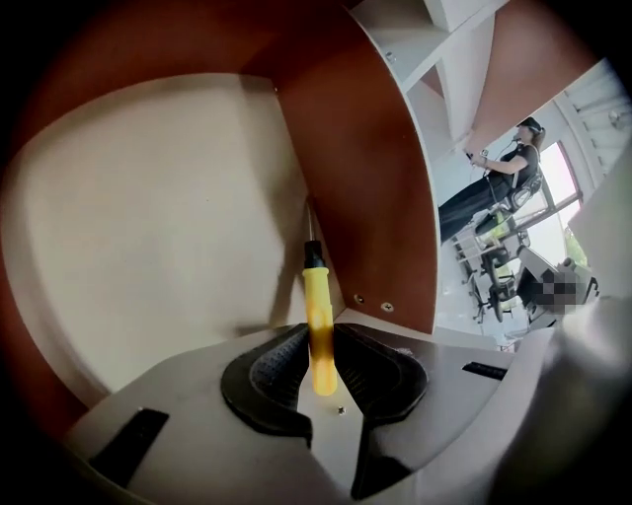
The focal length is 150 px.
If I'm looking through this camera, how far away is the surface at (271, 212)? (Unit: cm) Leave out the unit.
11.1
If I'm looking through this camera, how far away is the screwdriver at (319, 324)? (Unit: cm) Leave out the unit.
10.1
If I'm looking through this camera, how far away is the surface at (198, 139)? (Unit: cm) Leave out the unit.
6.9
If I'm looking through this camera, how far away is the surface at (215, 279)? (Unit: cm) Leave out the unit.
8.4
